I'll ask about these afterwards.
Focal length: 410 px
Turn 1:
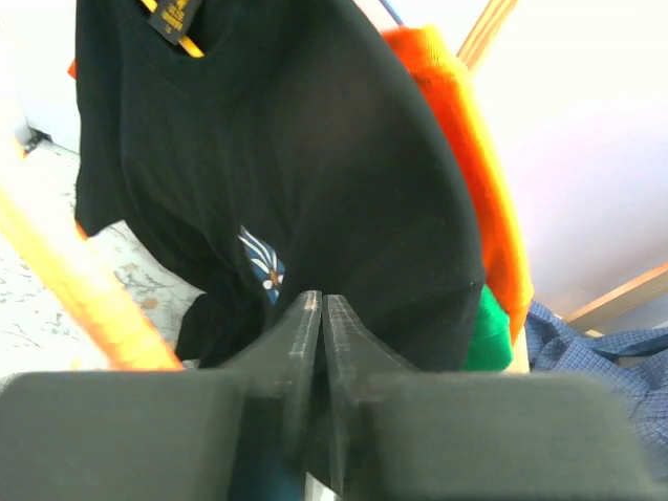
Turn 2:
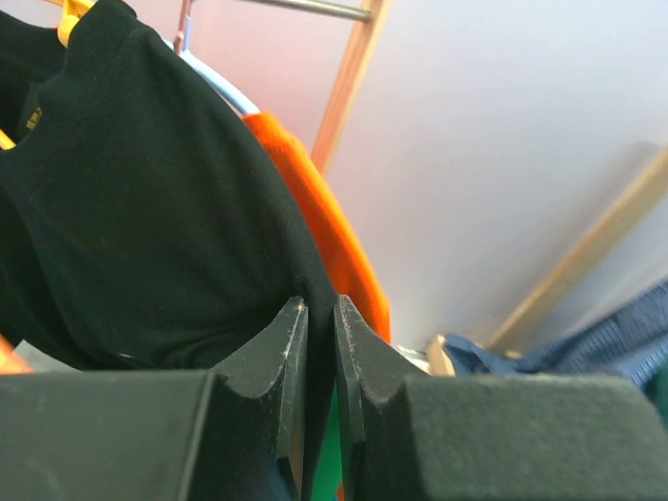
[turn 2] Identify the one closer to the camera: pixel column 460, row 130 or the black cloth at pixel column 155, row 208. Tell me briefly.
The black cloth at pixel column 155, row 208 is nearer the lens.
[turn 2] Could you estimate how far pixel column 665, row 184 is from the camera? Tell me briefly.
Estimated at 60.4cm.
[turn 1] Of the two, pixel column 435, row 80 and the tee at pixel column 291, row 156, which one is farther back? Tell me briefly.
The more distant is the tee at pixel column 291, row 156.
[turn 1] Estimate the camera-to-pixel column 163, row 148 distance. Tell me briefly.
Its depth is about 34.2cm.
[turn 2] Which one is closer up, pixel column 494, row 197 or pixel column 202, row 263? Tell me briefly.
Pixel column 202, row 263 is closer to the camera.
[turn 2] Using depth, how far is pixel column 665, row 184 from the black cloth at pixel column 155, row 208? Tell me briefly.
It comes to 71.2cm.
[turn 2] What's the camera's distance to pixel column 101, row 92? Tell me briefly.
Roughly 16.7cm from the viewpoint.
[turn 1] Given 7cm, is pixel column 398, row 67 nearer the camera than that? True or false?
false
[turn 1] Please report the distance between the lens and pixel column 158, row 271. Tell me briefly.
Its depth is about 61.7cm.
